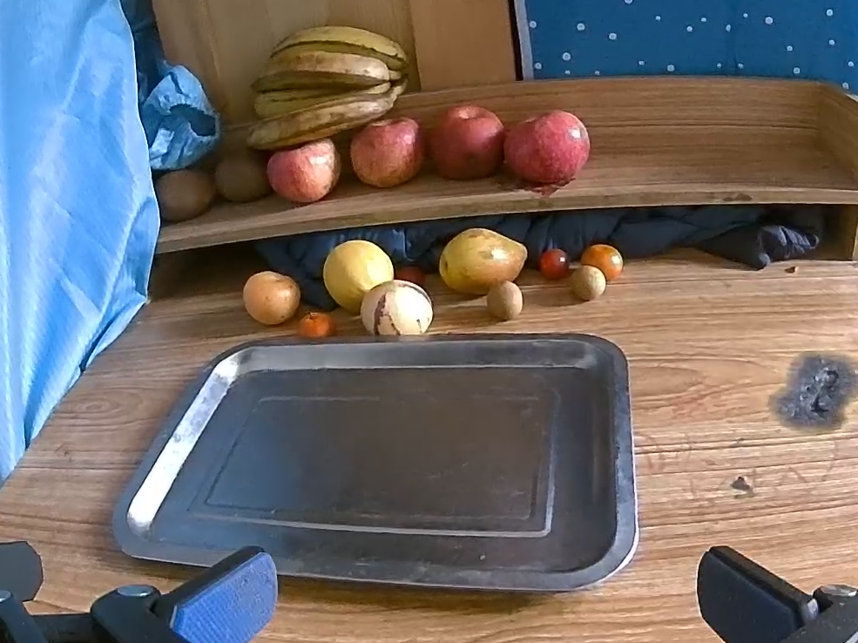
The width of the yellow pear-like fruit at (476, 260) is 2.3 in.
Weighing the yellow pear-like fruit at (476, 260) against the metal tray for camera distance, the nearer is the metal tray.
